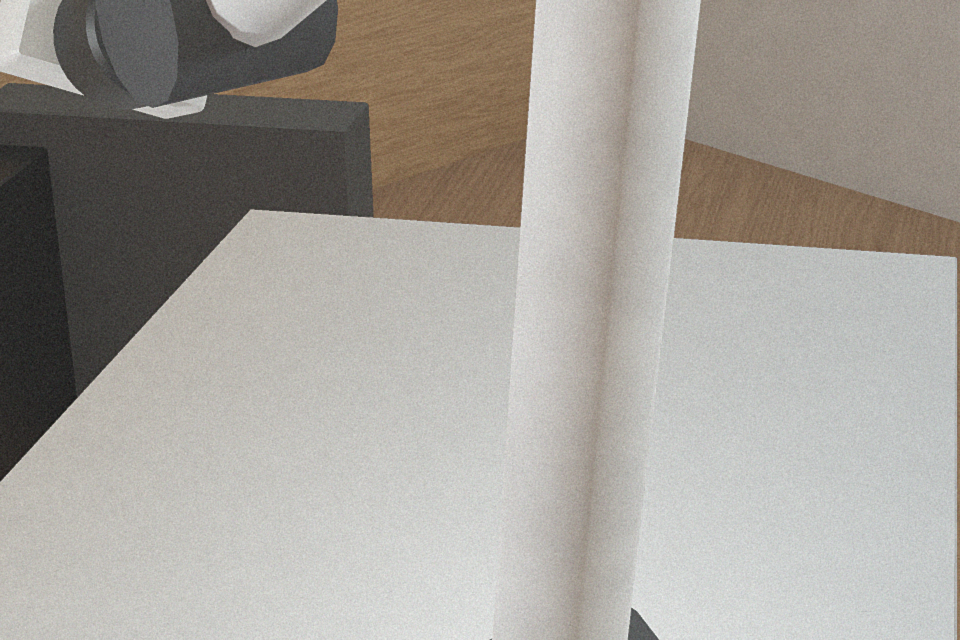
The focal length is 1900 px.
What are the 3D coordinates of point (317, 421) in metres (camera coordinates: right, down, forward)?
(-0.122, 0.076, 1.423)

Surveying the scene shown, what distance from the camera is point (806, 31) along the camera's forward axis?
417.2 centimetres

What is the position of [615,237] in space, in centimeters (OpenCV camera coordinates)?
(4.5, -2.8, 63.3)

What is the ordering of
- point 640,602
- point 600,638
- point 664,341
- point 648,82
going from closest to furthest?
point 648,82 → point 600,638 → point 640,602 → point 664,341

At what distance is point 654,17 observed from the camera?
596 mm

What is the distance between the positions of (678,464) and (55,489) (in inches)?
17.36

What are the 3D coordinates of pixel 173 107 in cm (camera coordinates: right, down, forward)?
(-14.8, -10.2, 91.5)

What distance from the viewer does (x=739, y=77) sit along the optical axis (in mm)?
4355

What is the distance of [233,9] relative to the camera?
0.738 metres

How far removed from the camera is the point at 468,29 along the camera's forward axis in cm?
432.6

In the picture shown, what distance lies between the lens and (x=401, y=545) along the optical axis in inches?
49.57

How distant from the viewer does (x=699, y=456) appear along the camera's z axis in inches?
53.64

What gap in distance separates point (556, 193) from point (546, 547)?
143mm

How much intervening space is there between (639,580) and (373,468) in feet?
0.770

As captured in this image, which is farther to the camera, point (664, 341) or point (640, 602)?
point (664, 341)

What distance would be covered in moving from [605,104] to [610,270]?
0.198 ft

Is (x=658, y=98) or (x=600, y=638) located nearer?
(x=658, y=98)

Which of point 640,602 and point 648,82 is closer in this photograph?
point 648,82

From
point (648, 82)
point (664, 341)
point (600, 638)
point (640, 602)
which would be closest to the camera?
point (648, 82)

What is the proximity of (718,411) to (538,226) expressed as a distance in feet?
2.638

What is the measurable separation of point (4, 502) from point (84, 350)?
174.3cm

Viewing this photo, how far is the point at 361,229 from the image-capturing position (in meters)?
1.773

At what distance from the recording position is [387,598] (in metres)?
1.201
